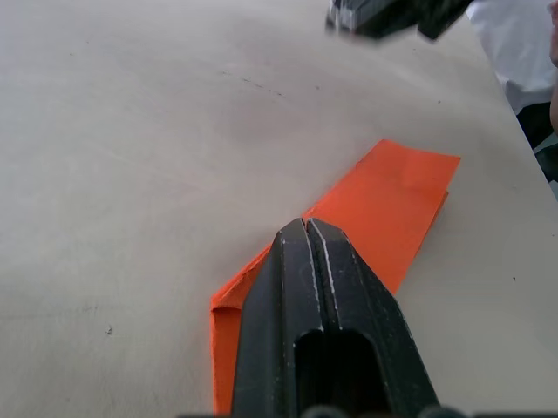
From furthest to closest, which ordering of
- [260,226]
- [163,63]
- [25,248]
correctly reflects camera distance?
[163,63]
[260,226]
[25,248]

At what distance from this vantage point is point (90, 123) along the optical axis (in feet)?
0.407

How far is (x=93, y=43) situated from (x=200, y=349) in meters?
0.144

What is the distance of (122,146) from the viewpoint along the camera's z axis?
121 mm

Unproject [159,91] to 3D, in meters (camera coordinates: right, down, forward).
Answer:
(-0.052, -0.050, 0.146)

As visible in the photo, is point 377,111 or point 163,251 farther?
point 377,111

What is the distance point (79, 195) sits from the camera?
104 mm

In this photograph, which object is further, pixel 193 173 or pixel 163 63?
pixel 163 63

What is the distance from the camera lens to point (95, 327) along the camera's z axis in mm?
83

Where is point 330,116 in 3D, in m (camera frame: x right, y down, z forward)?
(0.026, -0.047, 0.176)

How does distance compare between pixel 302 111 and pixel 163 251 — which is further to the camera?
pixel 302 111

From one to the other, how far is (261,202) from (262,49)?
0.387 ft

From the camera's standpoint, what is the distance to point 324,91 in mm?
191

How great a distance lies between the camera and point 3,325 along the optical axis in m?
0.077

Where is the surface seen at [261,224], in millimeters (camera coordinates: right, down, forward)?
(-6, 5, 118)

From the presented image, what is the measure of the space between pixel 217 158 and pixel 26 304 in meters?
0.075

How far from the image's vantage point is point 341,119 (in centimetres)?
17.7

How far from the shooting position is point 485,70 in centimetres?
33.3

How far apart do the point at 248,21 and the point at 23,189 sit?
0.173 meters

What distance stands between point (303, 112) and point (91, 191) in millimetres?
104

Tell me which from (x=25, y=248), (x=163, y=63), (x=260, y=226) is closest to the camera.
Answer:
(x=25, y=248)

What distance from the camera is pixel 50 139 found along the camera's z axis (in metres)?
0.114
